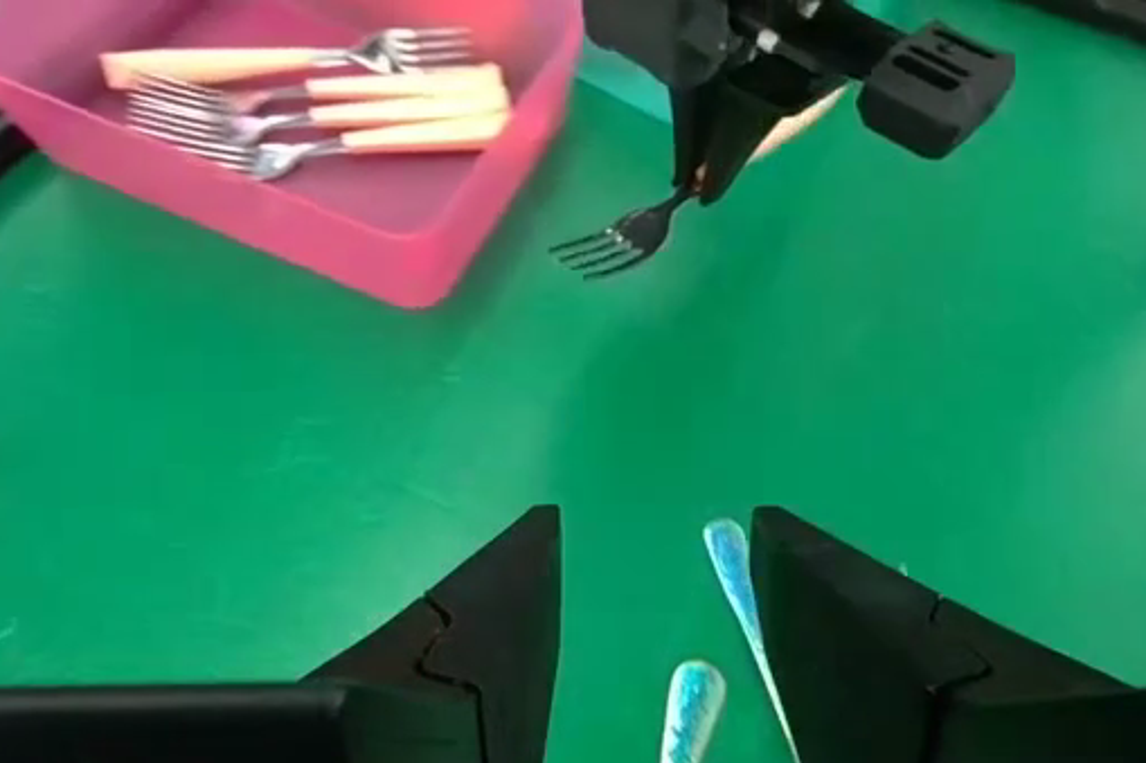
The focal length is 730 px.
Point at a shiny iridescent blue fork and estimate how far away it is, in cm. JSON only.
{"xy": [696, 687], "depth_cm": 29.6}
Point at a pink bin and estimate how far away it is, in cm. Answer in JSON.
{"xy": [365, 228], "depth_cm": 31.3}
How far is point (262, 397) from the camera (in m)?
0.340
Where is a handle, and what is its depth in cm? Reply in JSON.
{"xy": [206, 66], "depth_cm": 41.1}
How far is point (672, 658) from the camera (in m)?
0.301
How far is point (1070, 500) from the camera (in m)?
0.349
